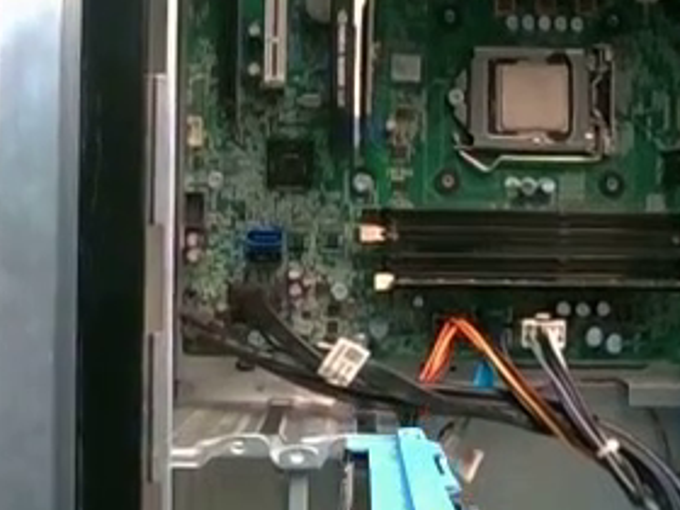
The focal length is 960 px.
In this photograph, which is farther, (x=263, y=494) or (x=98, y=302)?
(x=263, y=494)

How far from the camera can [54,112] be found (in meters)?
0.449

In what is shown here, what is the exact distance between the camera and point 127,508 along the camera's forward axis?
0.275 metres

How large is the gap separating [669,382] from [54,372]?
28.5 cm

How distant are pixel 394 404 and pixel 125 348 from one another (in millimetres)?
132

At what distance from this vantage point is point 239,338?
387 mm

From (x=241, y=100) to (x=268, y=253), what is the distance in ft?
0.230

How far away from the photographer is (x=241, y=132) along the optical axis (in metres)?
0.433

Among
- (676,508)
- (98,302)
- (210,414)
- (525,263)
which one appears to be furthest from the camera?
(525,263)

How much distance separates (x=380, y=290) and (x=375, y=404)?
0.057 metres

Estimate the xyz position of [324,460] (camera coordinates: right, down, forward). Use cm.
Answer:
(-0.5, 6.3, 29.6)

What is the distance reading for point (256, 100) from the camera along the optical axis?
434mm

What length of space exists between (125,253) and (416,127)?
19.3cm

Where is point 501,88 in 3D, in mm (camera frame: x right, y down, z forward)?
(72, -74, 430)

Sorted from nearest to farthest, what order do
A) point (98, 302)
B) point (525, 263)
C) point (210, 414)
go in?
point (98, 302)
point (210, 414)
point (525, 263)

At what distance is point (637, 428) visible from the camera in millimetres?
443

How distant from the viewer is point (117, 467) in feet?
0.901

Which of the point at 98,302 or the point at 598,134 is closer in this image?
the point at 98,302

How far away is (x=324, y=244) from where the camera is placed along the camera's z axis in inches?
17.00

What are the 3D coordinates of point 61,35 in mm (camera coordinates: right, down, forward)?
(-129, -102, 450)

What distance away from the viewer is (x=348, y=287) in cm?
43.0
